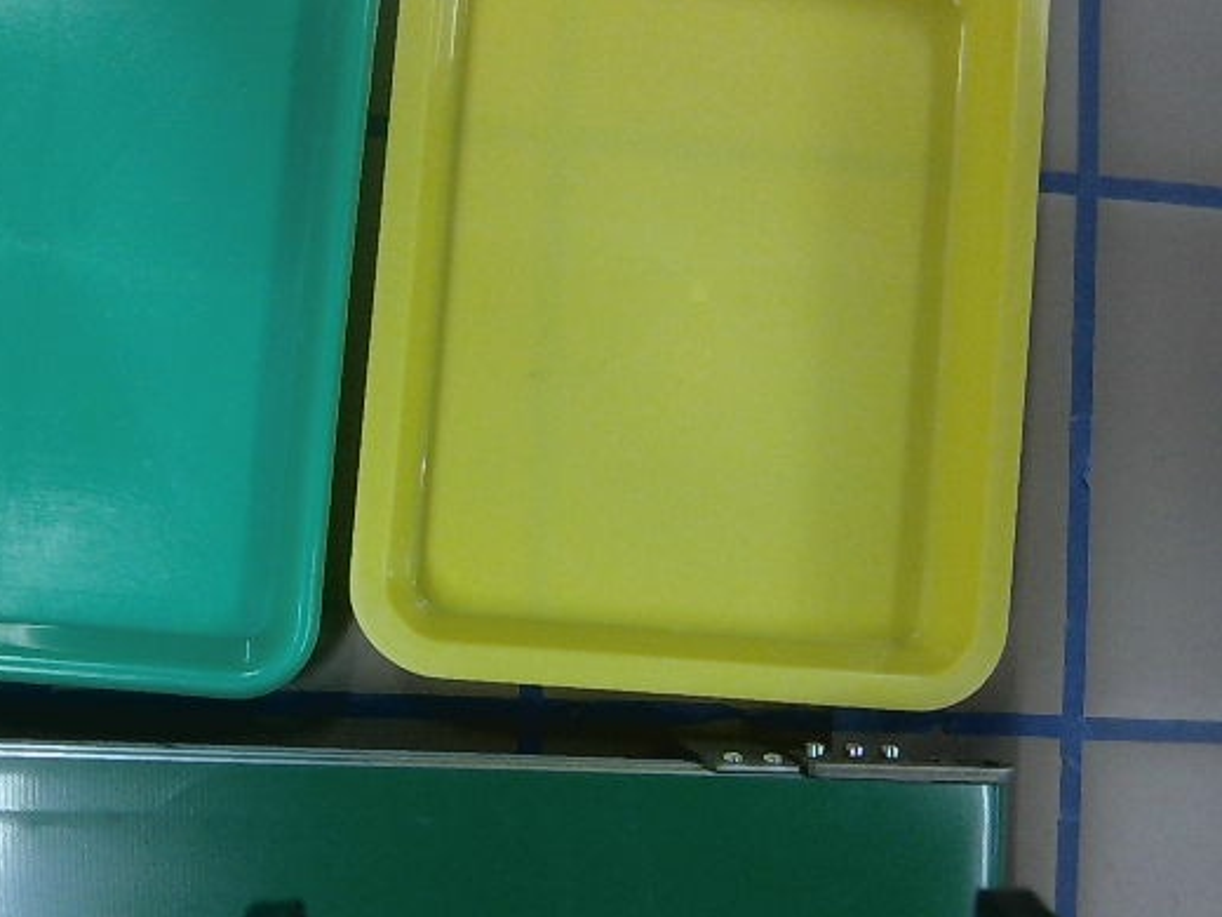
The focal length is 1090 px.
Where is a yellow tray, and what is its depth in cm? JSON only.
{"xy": [701, 337], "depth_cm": 45.9}
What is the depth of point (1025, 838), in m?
0.470
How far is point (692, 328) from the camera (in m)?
0.458
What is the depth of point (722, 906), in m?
0.388
